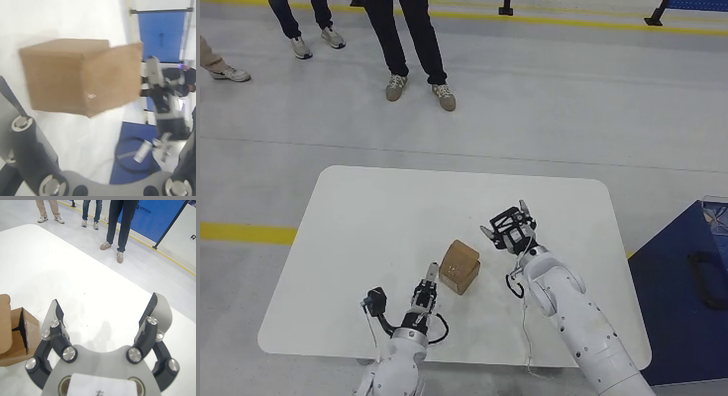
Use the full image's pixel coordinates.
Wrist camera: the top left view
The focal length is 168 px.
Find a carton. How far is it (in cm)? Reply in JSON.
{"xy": [78, 78], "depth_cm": 16.7}
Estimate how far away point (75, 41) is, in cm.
22.5
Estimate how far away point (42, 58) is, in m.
0.173
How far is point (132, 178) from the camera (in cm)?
62.4
